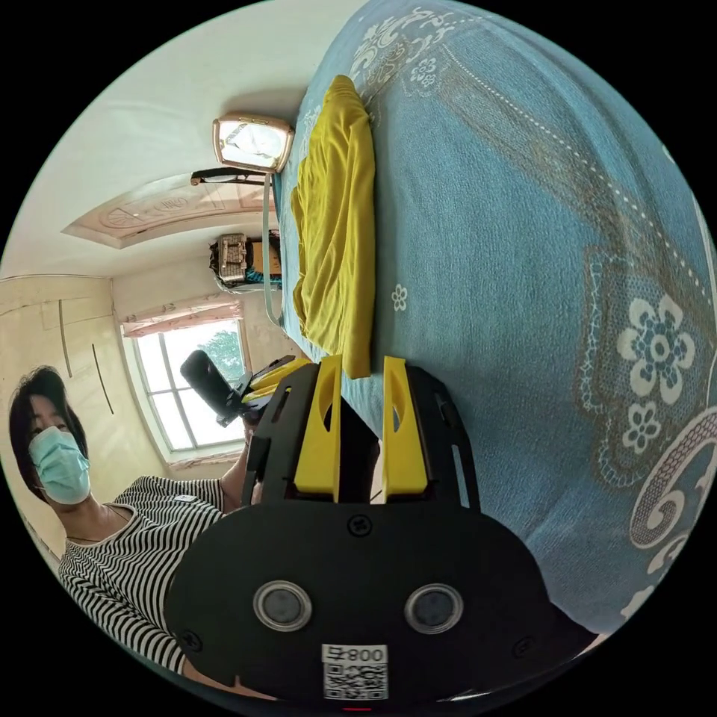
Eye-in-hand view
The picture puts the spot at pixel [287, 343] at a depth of three hundred sixty-six centimetres.
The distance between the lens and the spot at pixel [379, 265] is twenty-one centimetres.
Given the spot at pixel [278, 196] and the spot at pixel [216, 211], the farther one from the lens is the spot at pixel [216, 211].
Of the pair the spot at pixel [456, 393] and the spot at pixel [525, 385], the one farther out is the spot at pixel [456, 393].
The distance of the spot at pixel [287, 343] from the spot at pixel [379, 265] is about three hundred seventy-two centimetres.
